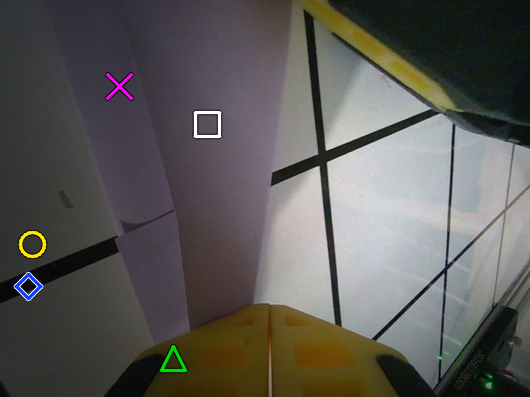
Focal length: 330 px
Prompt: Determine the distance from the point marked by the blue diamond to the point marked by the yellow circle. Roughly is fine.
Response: 9 mm

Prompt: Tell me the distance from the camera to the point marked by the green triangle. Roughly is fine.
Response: 63 mm

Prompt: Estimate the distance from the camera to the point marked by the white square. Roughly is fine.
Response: 82 mm

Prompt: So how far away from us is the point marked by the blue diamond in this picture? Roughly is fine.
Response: 65 mm

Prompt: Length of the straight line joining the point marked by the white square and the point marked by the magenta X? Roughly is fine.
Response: 22 mm

